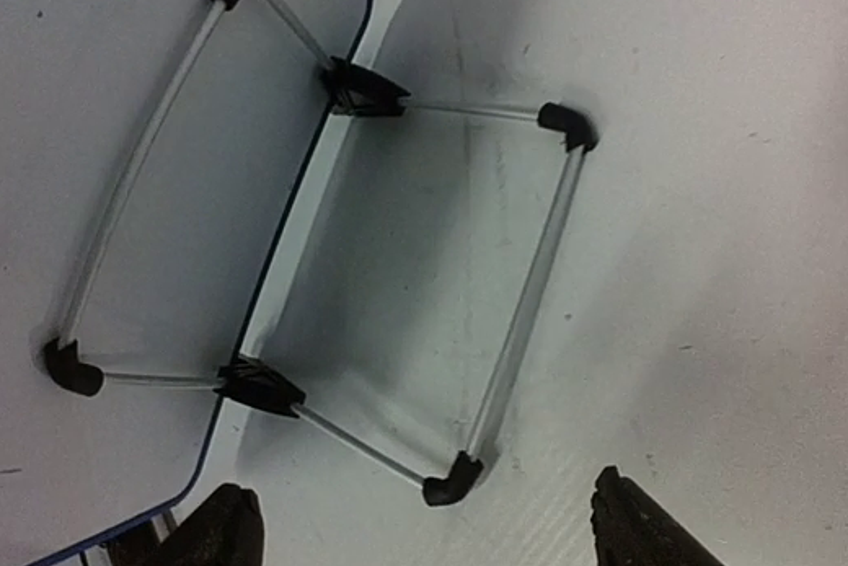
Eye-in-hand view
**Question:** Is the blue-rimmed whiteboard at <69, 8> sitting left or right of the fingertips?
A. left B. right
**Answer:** A

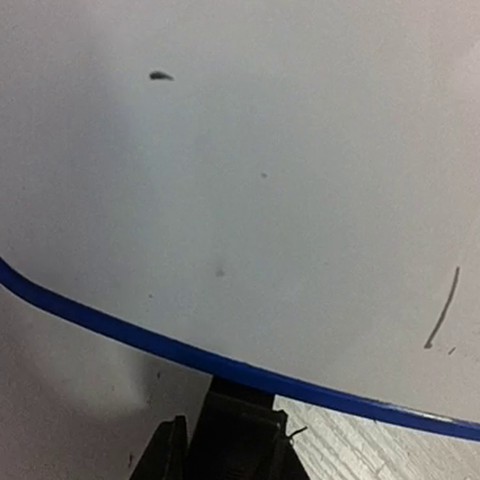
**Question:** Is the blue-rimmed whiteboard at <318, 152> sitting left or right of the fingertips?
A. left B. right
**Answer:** B

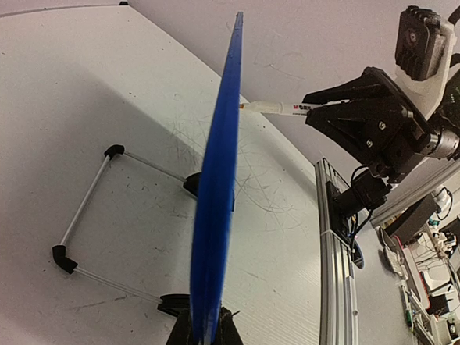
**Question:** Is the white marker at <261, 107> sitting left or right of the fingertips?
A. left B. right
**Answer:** B

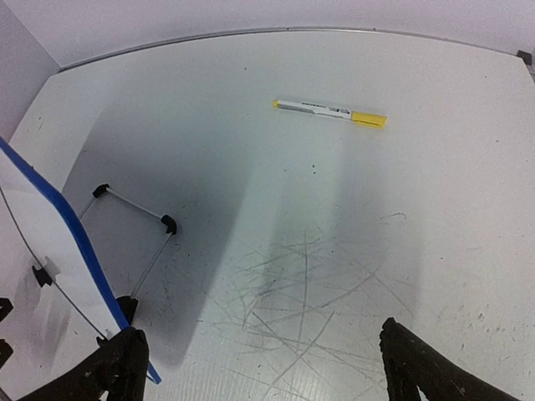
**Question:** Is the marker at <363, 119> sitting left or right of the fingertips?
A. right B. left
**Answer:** A

